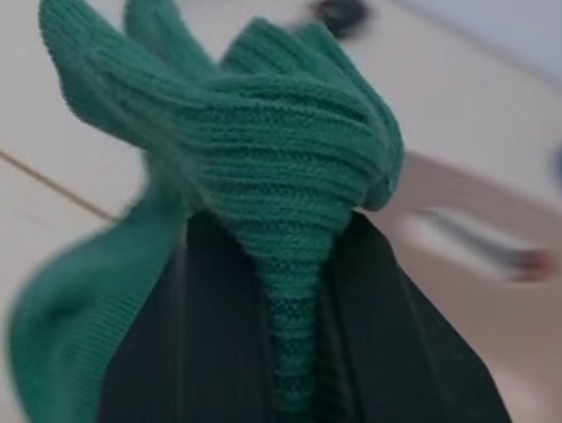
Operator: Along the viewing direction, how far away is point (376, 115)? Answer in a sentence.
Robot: In camera coordinates, point (376, 115) has a depth of 3.2 inches.
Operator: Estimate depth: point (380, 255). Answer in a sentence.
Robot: From the lens, point (380, 255) is about 3.0 inches away.
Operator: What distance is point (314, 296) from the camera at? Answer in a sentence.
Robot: The distance between the lens and point (314, 296) is 2.9 inches.
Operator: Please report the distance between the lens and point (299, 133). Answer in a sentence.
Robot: The camera's distance to point (299, 133) comes out to 2.9 inches.
